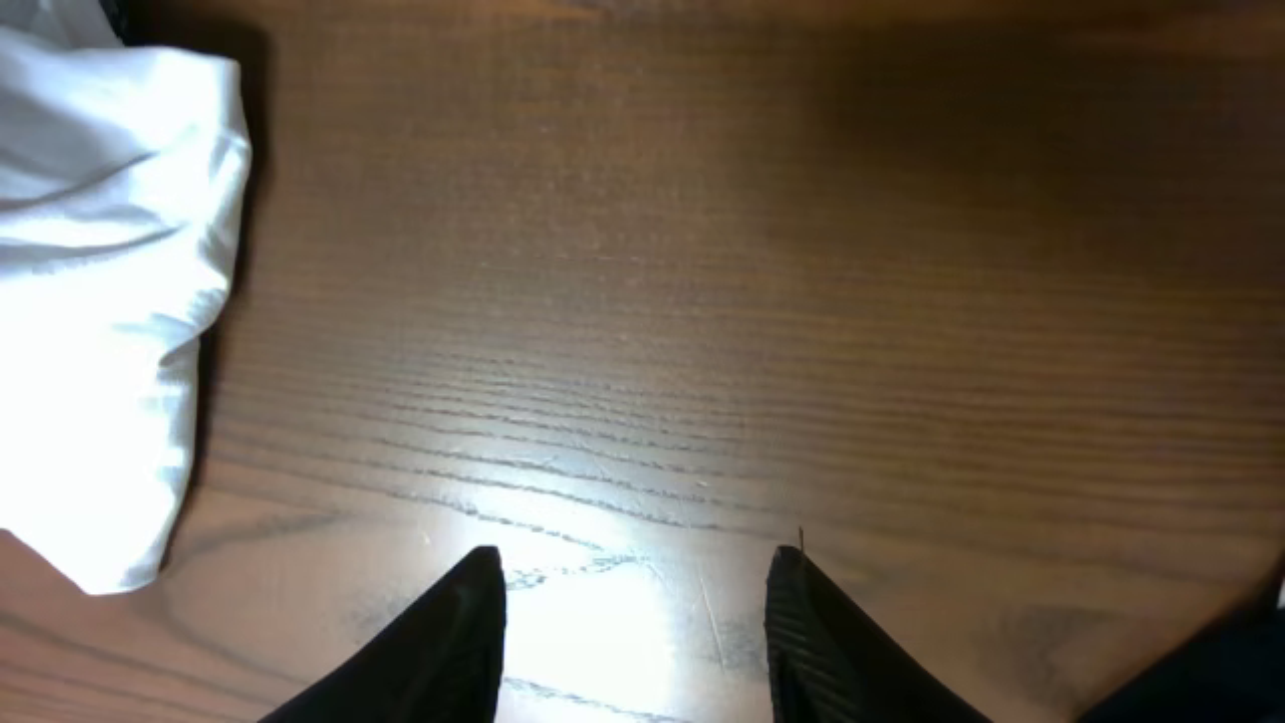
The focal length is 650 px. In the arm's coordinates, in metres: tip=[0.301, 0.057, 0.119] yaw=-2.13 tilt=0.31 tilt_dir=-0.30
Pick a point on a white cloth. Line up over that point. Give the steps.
White cloth: at (123, 127)
Going straight down, the gripper lands at: (670, 413)
Offset right in the picture ≈ -0.179 m
Offset up in the picture ≈ 0.094 m
Picture right, in the arm's axes = (cos(yaw), sin(yaw)) = (cos(-2.13), sin(-2.13)) = (-0.531, -0.848)
Picture up, in the arm's axes = (-sin(yaw), cos(yaw)) = (0.848, -0.531)
Move = offset right × picture right + offset up × picture up = -0.179 × (-0.531, -0.848) + 0.094 × (0.848, -0.531) = (0.175, 0.102) m
New position = tip + move = (0.301, 0.057) + (0.175, 0.102) = (0.476, 0.159) m
Distance to move = √(0.175² + 0.102²) = 0.203 m
Lined up before moving (within 0.02 m)? 0.203 ≥ 0.02, so no
